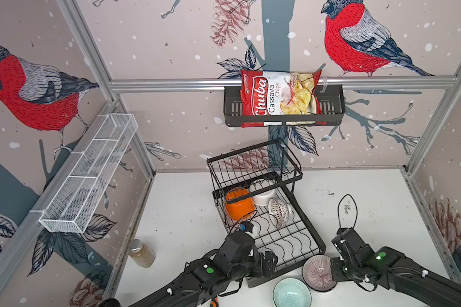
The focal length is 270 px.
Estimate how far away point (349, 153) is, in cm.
122.7
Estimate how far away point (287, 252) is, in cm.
96.2
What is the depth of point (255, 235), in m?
0.763
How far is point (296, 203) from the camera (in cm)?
102.3
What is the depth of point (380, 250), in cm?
62.3
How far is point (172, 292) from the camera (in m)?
0.513
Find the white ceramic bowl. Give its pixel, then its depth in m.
(265, 198), 1.049 m
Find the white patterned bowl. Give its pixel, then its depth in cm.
(280, 211), 95.2 cm
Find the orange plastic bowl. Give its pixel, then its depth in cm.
(239, 204), 99.3 cm
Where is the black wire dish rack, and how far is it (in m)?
(252, 192), 0.825 m
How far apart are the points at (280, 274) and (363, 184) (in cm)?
56.2
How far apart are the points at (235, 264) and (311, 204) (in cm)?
55.9
